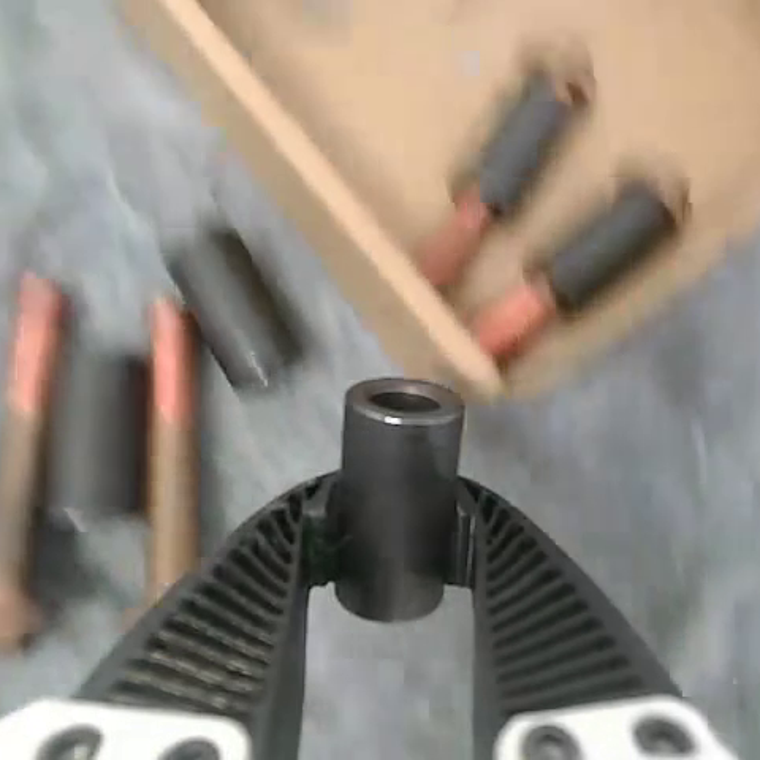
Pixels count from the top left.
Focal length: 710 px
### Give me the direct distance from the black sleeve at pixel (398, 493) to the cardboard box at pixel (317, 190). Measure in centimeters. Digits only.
6.5

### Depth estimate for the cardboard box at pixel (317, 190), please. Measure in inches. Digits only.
5.6

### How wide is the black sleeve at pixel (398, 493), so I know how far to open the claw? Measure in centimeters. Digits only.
2.0

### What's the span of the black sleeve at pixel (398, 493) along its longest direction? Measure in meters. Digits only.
0.039

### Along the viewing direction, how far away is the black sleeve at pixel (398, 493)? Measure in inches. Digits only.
4.4

